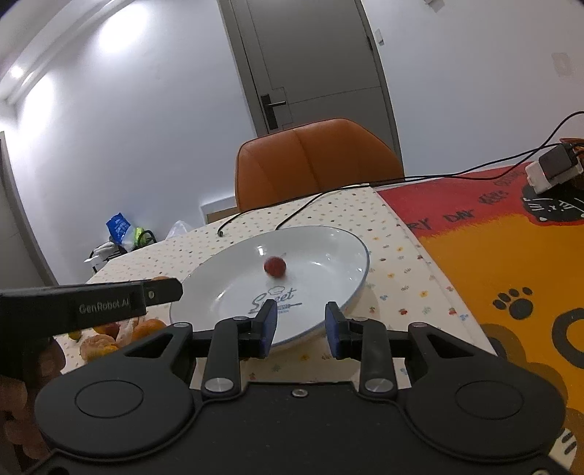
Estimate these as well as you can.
(1) Where in the image do you see a white plate, and how far from the camera (in m)? If it isn't there, say null.
Solution: x=329, y=249, 0.31 m
(2) what is distance of the point at x=323, y=184 to the camera
Solution: 0.76 m or so.
